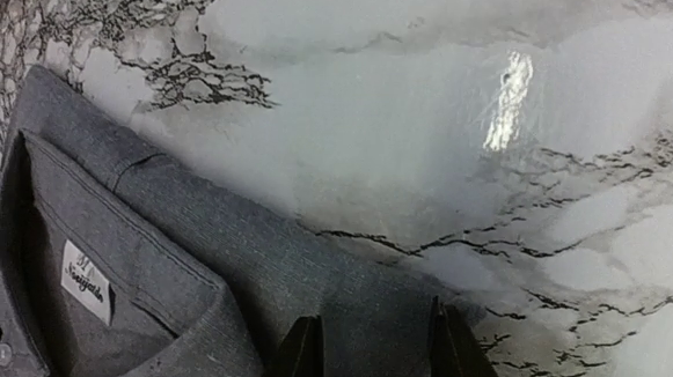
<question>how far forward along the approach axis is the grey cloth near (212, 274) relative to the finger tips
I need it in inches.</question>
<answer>Roughly 0.4 inches ahead of the tips.</answer>
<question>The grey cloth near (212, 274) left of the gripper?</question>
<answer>yes</answer>
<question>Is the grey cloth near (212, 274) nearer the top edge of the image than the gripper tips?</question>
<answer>Yes.</answer>
